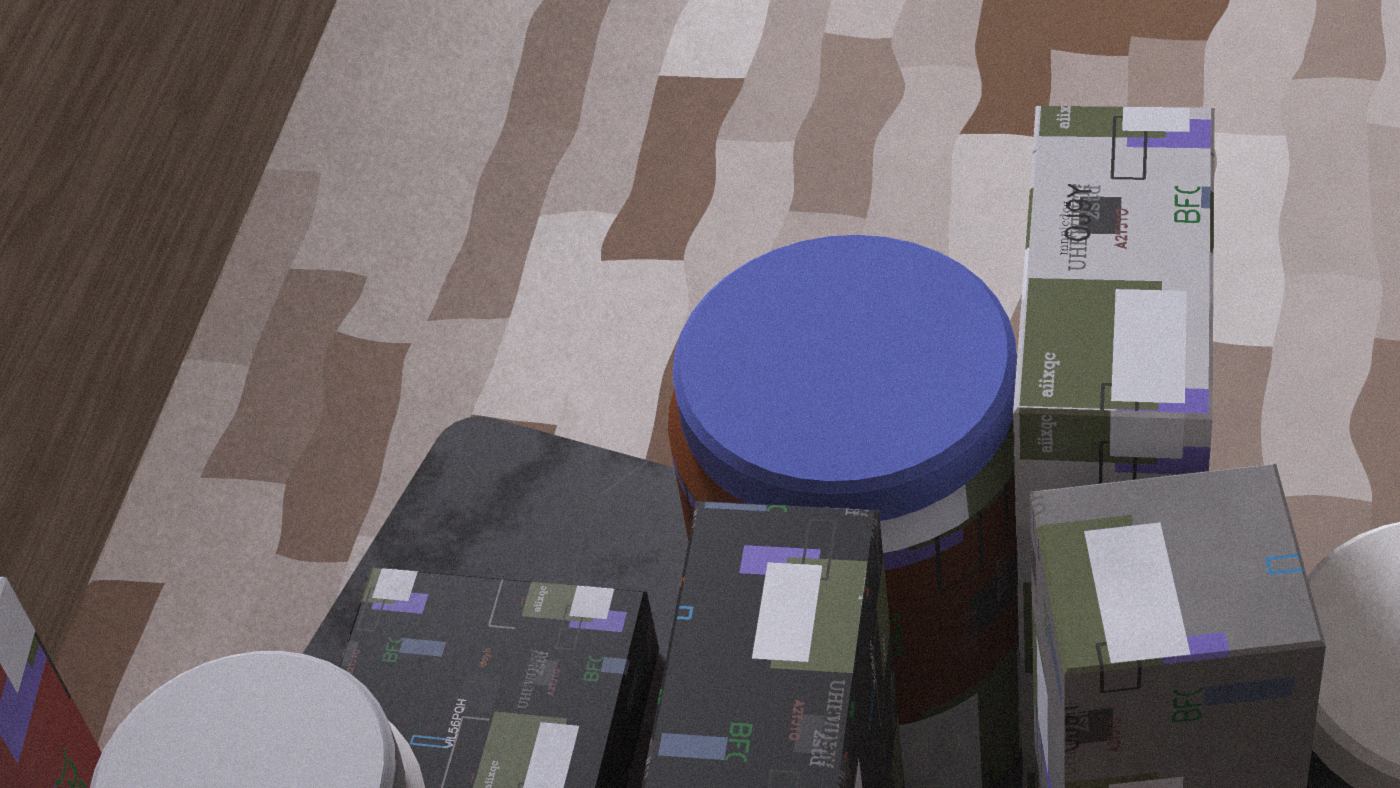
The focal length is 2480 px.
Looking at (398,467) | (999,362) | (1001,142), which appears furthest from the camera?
(1001,142)

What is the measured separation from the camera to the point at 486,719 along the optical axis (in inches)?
24.99

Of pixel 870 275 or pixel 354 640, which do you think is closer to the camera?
pixel 870 275

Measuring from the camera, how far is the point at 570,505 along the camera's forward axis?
0.714 meters

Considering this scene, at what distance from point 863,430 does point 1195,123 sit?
9.6 centimetres

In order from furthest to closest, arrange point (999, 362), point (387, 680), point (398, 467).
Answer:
point (398, 467) → point (387, 680) → point (999, 362)

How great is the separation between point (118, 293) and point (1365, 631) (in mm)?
987

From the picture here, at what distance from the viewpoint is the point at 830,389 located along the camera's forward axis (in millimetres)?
545

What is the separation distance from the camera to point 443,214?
798 mm

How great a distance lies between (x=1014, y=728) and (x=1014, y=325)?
15.7 cm

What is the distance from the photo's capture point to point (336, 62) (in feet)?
2.798

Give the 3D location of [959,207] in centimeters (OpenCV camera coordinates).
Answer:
(8.1, -5.8, 77.4)

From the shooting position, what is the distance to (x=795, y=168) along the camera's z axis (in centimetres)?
79.4

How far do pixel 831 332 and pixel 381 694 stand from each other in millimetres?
170

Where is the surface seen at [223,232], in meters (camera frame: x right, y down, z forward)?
(-0.293, -0.099, 1.522)

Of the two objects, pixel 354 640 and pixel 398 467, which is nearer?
pixel 354 640

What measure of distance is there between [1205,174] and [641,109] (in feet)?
1.129

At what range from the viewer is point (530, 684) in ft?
2.101

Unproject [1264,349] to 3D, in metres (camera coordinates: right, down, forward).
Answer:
(0.165, -0.013, 0.723)

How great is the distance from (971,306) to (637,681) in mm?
156

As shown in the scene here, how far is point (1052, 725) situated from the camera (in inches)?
18.31

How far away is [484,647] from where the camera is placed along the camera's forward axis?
65.0 cm

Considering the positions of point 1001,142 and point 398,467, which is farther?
point 1001,142
